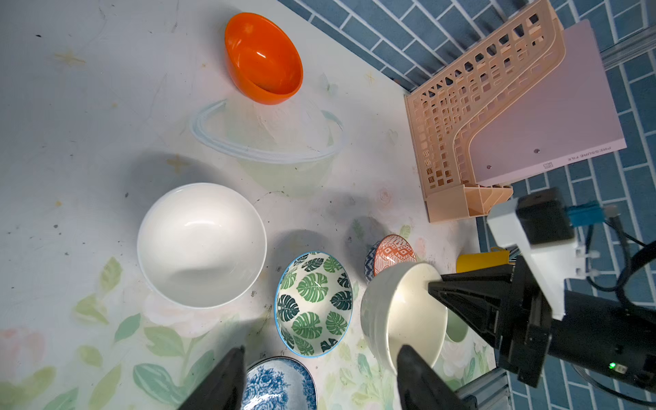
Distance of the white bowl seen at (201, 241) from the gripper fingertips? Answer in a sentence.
From the end effector fingertips to the white bowl seen at (201, 241) it is 23.1 centimeters.
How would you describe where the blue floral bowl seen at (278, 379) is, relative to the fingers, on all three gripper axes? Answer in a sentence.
Along the gripper's own axes, the blue floral bowl seen at (278, 379) is offset from the fingertips by 5.4 centimeters left, 21.8 centimeters down and 11.4 centimeters forward.
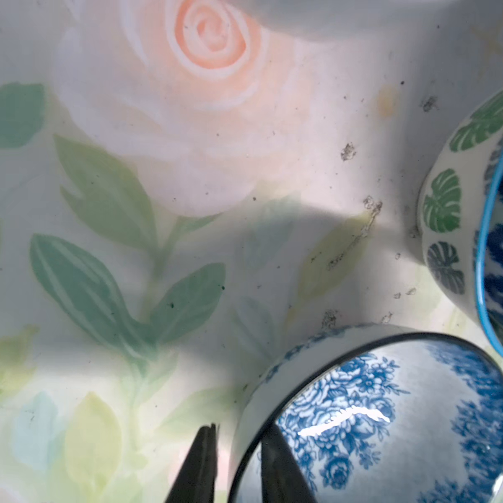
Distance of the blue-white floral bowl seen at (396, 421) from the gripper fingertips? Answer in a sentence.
From the end effector fingertips to the blue-white floral bowl seen at (396, 421) it is 8.6 centimeters.
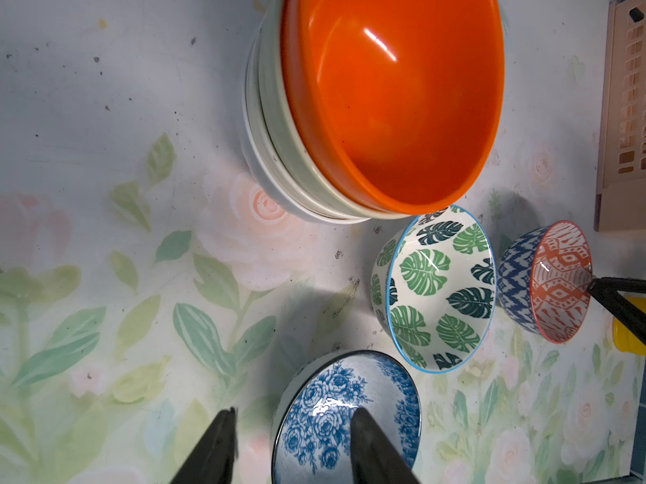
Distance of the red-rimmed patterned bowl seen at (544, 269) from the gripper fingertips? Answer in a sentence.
From the end effector fingertips to the red-rimmed patterned bowl seen at (544, 269) it is 37.6 centimeters.
